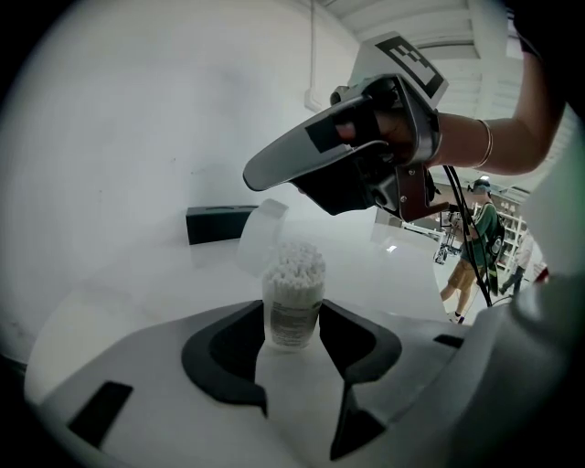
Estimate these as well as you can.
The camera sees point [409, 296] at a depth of 0.164 m.
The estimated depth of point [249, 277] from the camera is 0.194 m.
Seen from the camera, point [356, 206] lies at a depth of 0.137 m.
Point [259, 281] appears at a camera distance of 0.187 m.
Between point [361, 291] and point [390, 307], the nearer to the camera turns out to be point [390, 307].
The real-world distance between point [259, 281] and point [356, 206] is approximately 0.159 m.
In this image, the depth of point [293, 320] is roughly 0.079 m.
